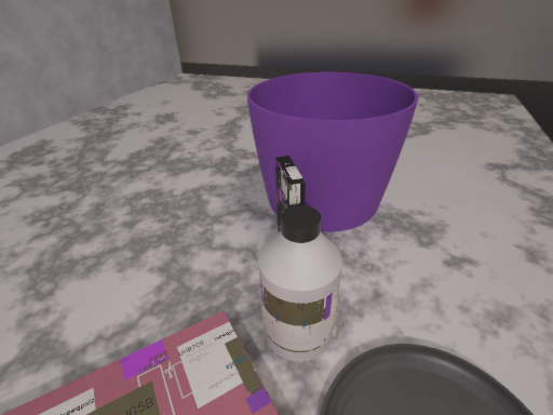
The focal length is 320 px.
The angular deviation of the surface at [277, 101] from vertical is 6°.
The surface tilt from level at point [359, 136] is 86°.
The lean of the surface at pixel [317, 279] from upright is 38°.
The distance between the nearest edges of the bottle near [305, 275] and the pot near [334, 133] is 10.3 cm.
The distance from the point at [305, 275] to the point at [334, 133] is 16.6 cm.
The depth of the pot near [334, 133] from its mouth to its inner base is 16.2 cm.
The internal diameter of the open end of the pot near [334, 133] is 20.7 cm.
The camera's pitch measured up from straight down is 54°.
